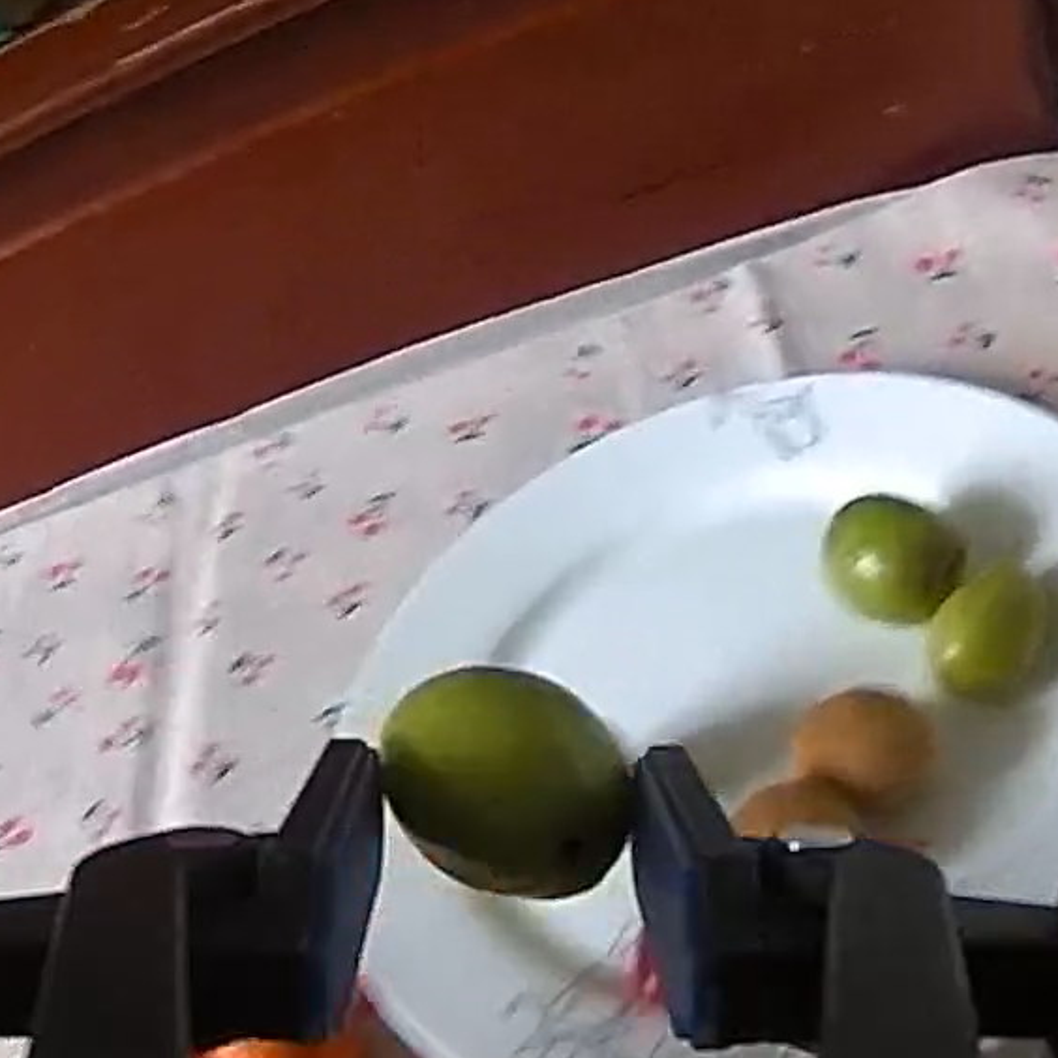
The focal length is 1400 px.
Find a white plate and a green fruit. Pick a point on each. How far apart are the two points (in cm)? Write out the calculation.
White plate: pixel (659, 571), depth: about 35.3 cm
Green fruit: pixel (513, 790), depth: about 14.0 cm
Gap in the image plane: about 3.9 cm
Depth gap = 35.3 - 14.0 = 21.3 cm
Distance = sqrt(gap in the image plane^2 + depth gap^2) = sqrt(3.9^2 + 21.3^2) = 21.7 cm
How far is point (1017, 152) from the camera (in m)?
0.421
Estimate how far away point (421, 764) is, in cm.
14.3
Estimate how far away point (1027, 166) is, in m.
0.405
